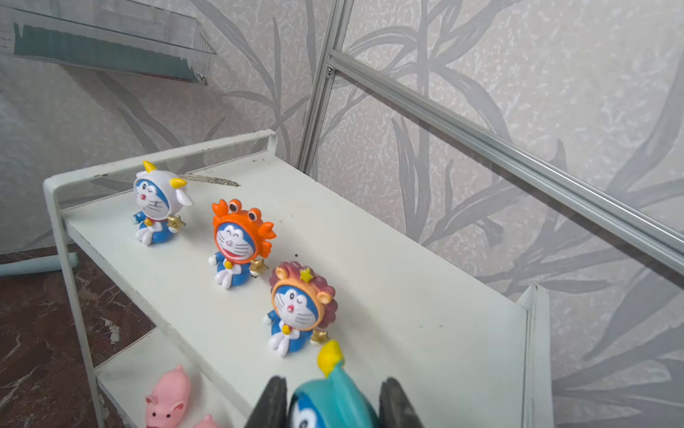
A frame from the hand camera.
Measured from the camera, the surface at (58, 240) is 196 millimetres away.
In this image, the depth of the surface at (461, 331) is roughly 220 millimetres.
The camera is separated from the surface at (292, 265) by 155 millimetres.
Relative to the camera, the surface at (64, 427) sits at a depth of 369 millimetres.
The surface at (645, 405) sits 412 millimetres from the camera.
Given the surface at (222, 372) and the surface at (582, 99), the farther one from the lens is the surface at (582, 99).
